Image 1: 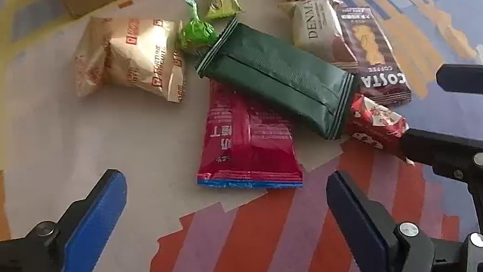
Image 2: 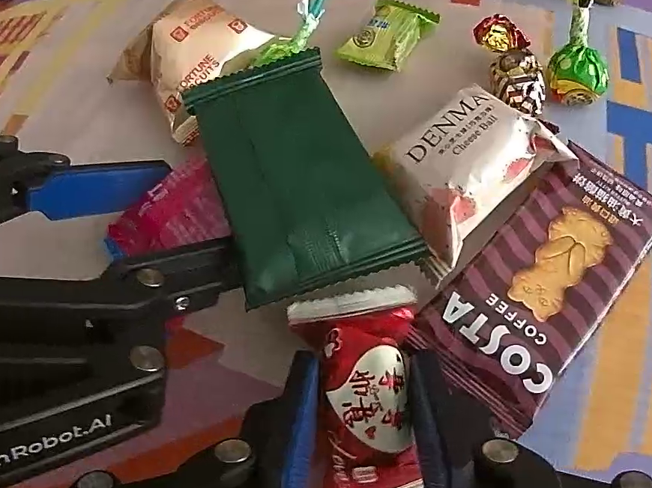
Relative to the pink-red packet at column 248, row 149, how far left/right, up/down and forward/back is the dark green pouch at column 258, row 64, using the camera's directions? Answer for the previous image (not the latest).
right: 0.6 centimetres / up: 4.5 centimetres / forward: 1.1 centimetres
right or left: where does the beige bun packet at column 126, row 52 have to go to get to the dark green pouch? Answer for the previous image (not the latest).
right
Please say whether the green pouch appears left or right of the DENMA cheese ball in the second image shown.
left
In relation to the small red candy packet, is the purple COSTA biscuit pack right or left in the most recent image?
right
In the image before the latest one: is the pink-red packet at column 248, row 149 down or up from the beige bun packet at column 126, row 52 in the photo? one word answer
down
